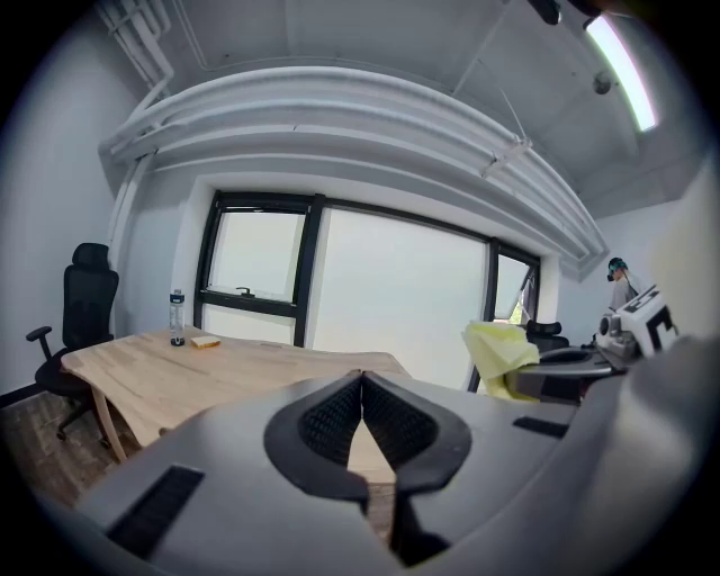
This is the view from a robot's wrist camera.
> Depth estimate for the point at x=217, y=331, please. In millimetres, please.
Roughly 1142 millimetres
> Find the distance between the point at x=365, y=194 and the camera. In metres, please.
Roughly 1.12 metres
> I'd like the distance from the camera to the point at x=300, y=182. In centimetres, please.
Roughly 103 centimetres
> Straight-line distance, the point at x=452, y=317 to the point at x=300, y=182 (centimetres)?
Roughly 165 centimetres
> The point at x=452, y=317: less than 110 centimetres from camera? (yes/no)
No
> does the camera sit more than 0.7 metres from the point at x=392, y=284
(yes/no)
Yes
